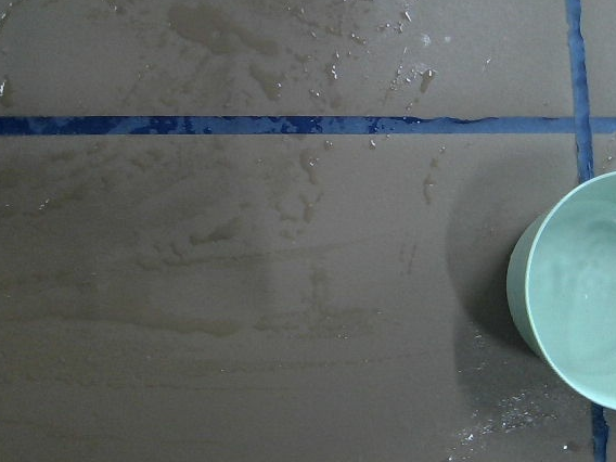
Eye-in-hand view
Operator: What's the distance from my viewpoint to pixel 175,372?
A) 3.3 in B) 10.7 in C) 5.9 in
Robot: B
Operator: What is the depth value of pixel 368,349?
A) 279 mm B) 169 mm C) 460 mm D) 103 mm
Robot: A
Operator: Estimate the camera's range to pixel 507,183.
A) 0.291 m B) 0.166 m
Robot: A
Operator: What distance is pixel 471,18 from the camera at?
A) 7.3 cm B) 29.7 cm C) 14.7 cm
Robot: B
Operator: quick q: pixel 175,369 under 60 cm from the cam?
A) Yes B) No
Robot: A
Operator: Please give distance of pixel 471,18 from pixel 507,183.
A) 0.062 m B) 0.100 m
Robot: B
